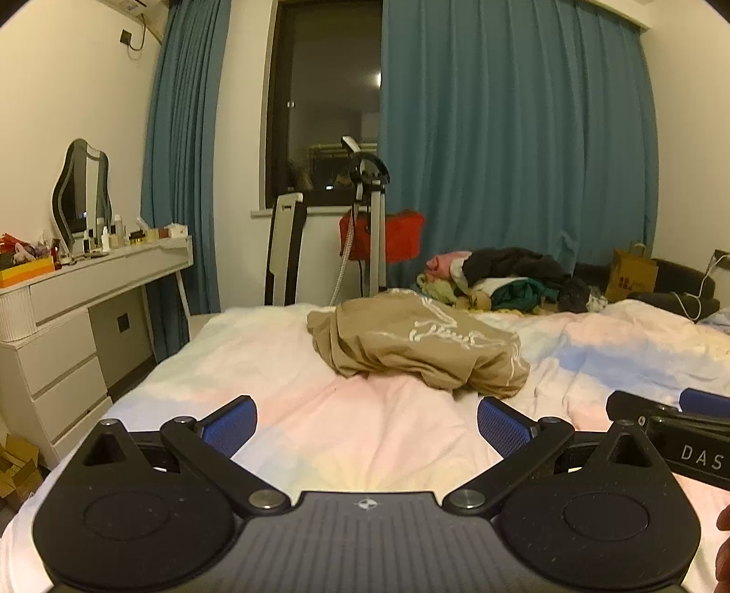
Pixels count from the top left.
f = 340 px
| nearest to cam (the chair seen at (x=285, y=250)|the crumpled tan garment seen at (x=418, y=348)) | crumpled tan garment |
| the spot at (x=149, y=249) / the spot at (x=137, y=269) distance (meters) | 0.127 |
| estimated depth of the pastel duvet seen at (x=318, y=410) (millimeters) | 433 |
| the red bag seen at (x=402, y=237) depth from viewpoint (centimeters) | 144.1 |
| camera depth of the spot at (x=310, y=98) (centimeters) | 184.1 |
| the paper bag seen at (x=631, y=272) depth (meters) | 1.455 |
